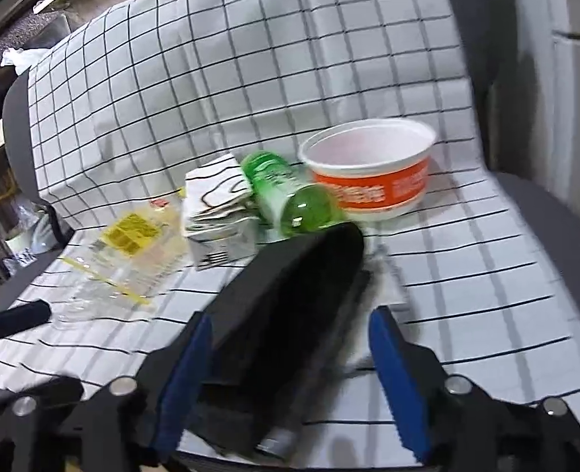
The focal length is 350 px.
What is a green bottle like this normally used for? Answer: Holding drinks
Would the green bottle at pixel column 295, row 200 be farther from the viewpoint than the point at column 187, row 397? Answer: yes
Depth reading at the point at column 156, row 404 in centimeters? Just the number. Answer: 7.5
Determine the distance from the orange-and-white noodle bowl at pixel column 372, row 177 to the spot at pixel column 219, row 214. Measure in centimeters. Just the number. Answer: 14.4
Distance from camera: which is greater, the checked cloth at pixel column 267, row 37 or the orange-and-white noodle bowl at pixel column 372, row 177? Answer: checked cloth
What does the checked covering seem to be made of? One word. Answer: Fabric
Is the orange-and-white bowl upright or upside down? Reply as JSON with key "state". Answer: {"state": "upright"}
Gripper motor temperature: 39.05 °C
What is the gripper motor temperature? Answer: 39.05 °C
